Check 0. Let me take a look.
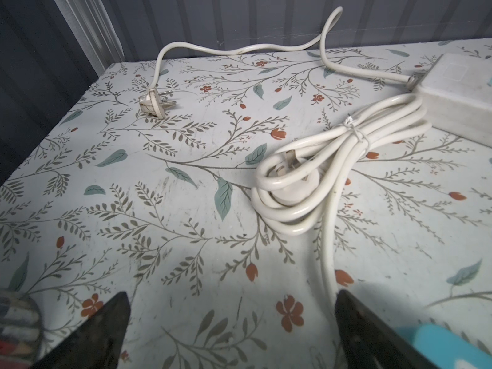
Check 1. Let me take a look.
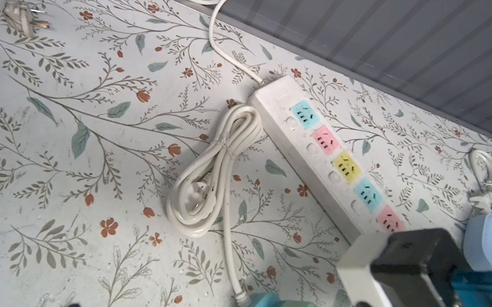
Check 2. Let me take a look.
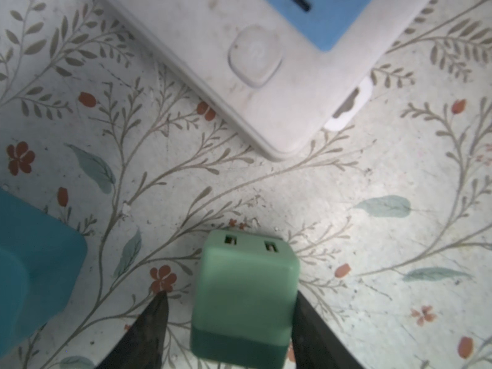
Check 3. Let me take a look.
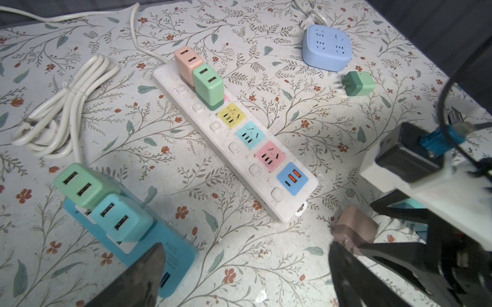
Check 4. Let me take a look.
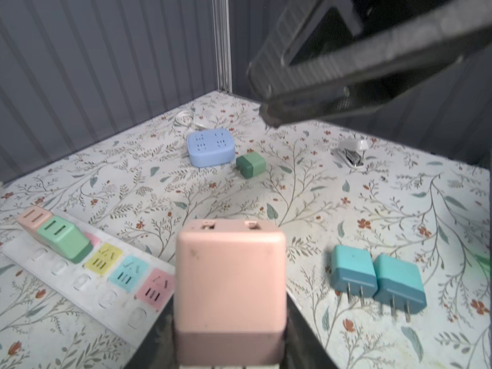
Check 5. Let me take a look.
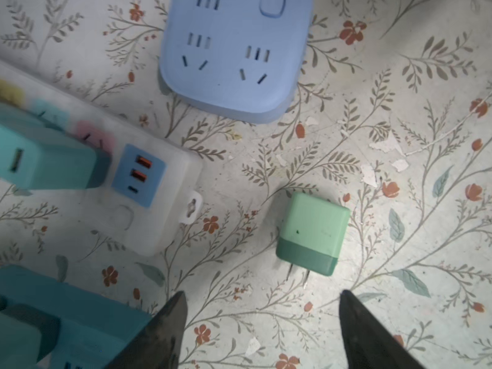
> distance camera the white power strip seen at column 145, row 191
about 15.5 centimetres
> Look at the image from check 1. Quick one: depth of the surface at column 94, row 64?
about 31.8 centimetres
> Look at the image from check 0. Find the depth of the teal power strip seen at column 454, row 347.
about 9.4 centimetres
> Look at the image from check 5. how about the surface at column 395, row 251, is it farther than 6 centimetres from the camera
yes
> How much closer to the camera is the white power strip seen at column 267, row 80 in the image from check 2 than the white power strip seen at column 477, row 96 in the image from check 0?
11.6 centimetres
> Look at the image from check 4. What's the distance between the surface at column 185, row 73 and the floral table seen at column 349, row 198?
about 59.6 centimetres
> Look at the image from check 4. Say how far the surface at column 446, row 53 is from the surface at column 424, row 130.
about 56.6 centimetres
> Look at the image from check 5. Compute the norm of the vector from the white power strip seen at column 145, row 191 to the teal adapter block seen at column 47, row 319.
about 11.7 centimetres
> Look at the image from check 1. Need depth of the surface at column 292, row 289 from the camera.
about 30.8 centimetres
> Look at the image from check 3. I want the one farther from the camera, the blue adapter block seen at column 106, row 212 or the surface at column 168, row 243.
the surface at column 168, row 243
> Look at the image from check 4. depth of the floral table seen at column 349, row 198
about 36.3 centimetres
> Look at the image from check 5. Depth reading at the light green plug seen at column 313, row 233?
about 13.6 centimetres
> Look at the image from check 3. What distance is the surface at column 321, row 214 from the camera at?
about 25.4 centimetres
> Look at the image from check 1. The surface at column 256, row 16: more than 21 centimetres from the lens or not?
yes
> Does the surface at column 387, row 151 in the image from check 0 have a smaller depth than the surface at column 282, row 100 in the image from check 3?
yes
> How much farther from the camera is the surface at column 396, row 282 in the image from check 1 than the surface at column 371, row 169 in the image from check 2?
2.6 centimetres
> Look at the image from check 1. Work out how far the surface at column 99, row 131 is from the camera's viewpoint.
about 28.8 centimetres
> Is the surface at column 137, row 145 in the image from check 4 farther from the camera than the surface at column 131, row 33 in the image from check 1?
yes
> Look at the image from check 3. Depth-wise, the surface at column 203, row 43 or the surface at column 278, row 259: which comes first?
the surface at column 278, row 259
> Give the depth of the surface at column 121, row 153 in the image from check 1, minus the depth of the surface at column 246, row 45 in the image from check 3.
-9.0 centimetres
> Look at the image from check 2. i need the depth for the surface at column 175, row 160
about 10.1 centimetres
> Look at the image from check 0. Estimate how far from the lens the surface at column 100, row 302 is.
about 13.2 centimetres
